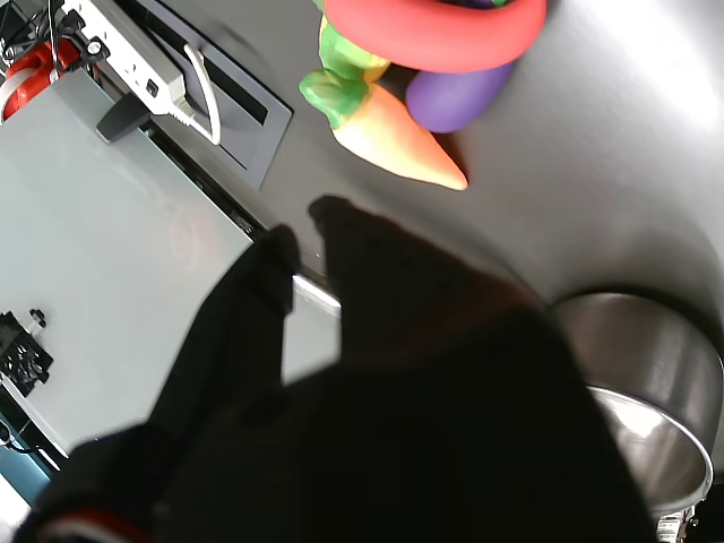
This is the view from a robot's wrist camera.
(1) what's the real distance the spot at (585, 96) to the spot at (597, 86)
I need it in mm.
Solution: 12
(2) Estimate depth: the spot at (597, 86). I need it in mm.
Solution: 233
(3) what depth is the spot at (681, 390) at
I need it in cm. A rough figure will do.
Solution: 24
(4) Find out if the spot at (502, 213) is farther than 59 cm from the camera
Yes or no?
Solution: no
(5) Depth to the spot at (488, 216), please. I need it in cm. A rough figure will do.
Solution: 36
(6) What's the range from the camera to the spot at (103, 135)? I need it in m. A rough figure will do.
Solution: 0.55
